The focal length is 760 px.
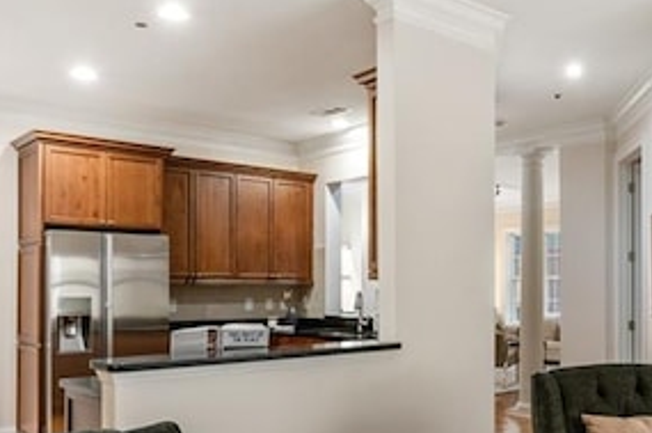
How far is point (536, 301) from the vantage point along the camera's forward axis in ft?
23.2

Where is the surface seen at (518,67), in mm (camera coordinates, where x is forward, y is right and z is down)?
(5040, 1278, -969)

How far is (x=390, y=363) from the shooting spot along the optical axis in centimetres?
359

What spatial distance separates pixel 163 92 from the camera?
6.01m

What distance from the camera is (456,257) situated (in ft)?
12.7

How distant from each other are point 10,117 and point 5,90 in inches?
12.9

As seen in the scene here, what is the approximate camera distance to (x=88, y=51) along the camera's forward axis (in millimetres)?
5030

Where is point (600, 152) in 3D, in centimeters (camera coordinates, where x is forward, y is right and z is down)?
(662, 245, -57)

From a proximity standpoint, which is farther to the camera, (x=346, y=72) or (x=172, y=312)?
(x=172, y=312)

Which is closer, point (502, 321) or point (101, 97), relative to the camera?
point (101, 97)

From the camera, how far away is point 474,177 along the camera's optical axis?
3997 millimetres

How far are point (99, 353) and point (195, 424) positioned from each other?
3.01m

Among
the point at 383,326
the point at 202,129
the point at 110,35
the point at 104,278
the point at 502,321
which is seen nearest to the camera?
the point at 383,326

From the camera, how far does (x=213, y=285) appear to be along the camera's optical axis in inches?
284

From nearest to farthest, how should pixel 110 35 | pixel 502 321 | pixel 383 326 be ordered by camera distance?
pixel 383 326
pixel 110 35
pixel 502 321

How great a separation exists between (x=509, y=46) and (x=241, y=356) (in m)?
2.61

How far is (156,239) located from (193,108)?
1115mm

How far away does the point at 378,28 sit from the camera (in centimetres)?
381

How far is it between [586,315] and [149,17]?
4313 mm

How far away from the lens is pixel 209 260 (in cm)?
686

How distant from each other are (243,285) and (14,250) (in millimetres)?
1996

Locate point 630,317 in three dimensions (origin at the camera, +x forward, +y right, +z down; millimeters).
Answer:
(6278, 2651, 867)

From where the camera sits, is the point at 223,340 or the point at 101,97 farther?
the point at 101,97
